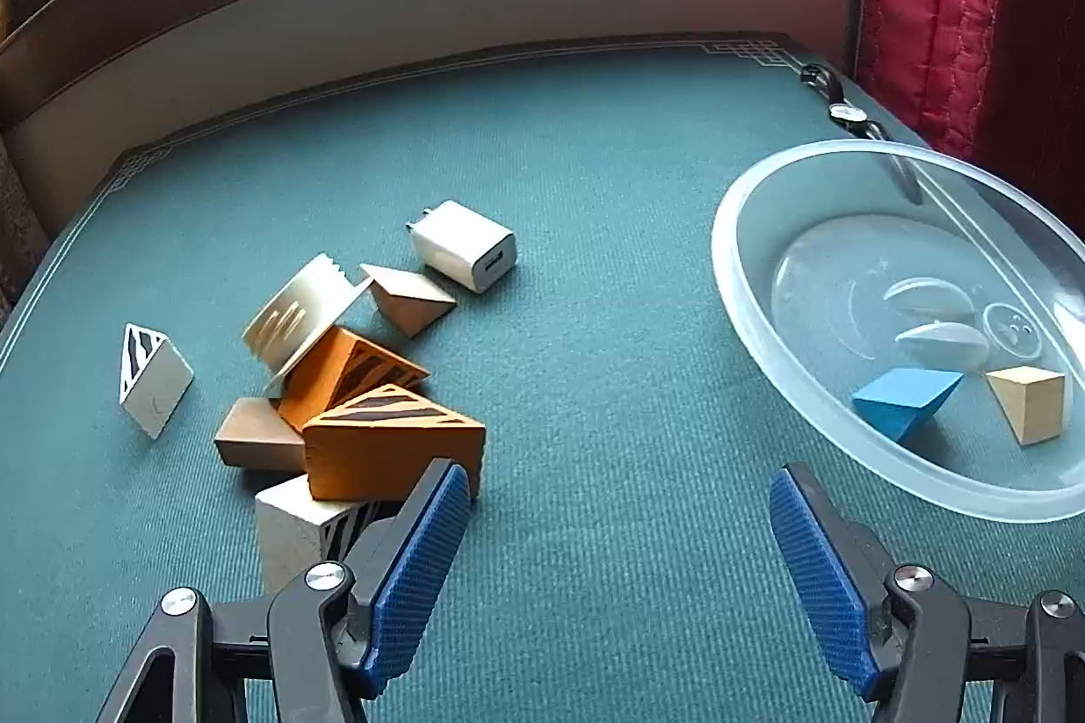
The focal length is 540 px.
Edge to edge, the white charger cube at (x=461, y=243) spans 32 mm.
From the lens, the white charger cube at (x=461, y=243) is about 234 mm away.
